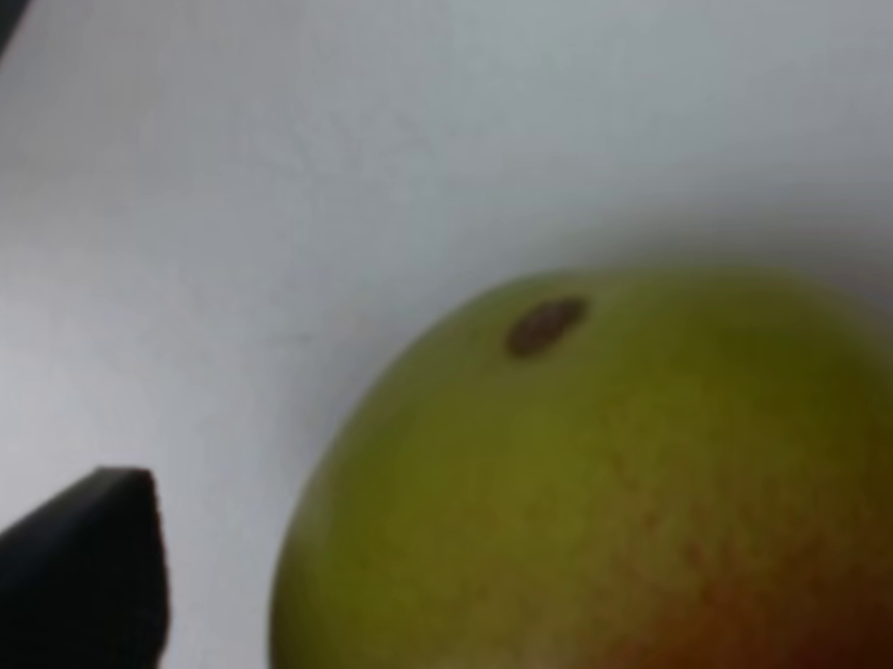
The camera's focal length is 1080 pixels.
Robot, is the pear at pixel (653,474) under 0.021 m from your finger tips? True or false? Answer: false
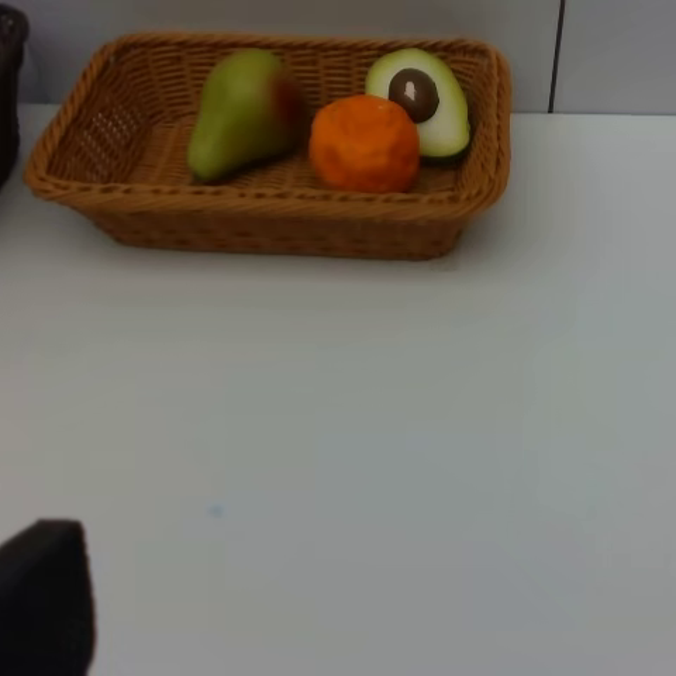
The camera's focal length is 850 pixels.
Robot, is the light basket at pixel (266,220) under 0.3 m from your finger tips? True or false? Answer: false
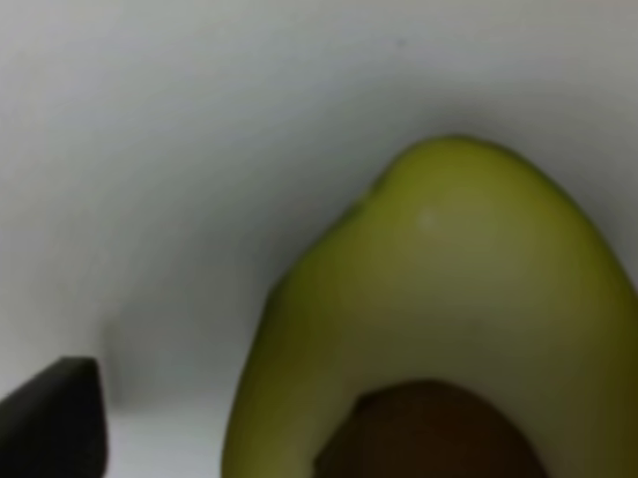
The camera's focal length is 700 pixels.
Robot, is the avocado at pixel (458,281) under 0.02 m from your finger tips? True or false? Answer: false
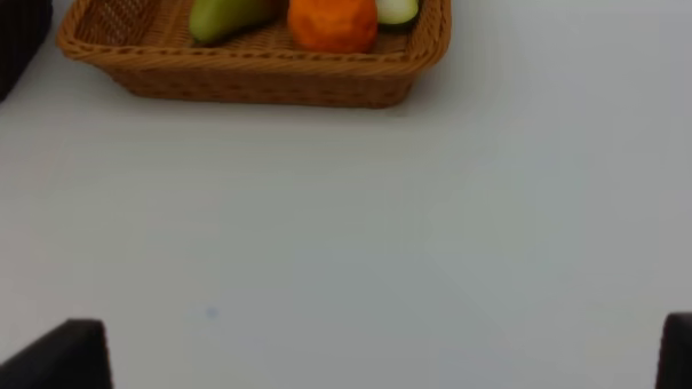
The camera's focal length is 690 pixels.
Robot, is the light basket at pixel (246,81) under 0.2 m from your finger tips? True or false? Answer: false
